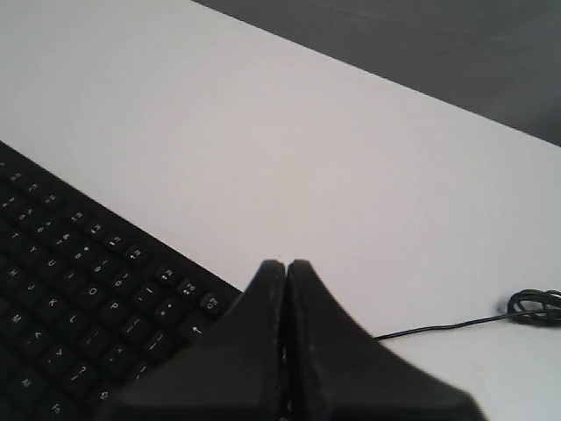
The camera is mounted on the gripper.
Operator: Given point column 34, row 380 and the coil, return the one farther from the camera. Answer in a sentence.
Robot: I think the coil.
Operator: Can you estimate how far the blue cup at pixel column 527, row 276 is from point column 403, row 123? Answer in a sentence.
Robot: I can't see the blue cup here.
